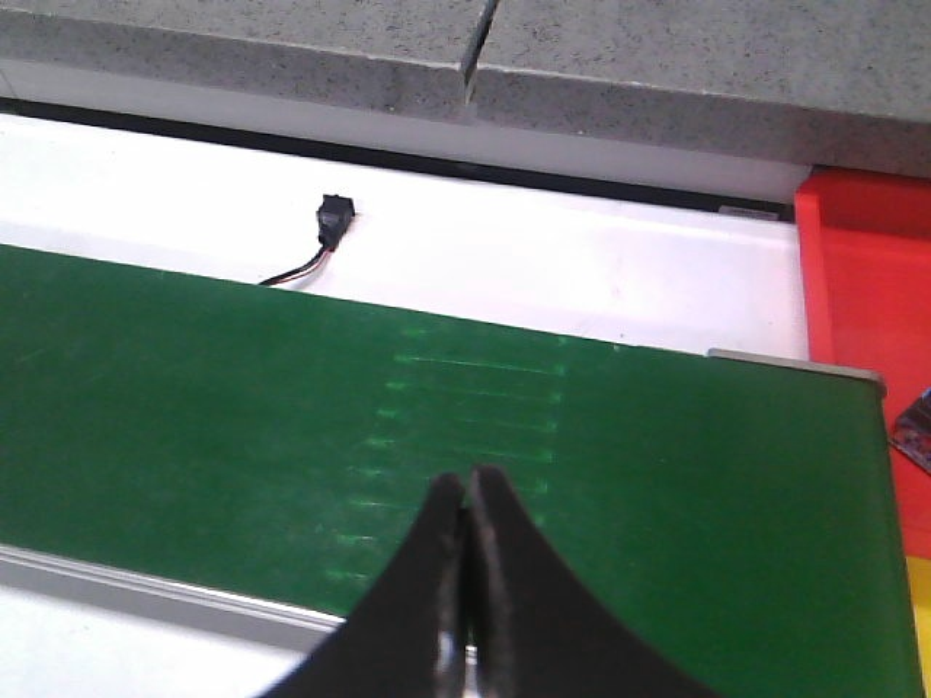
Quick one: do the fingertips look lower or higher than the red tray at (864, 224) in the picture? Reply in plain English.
In the picture, the fingertips appear lower than the red tray at (864, 224).
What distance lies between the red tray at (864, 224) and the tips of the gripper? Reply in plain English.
I estimate 17.7 in.
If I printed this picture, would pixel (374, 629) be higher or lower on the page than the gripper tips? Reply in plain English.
In the picture, pixel (374, 629) appears lower than the gripper tips.
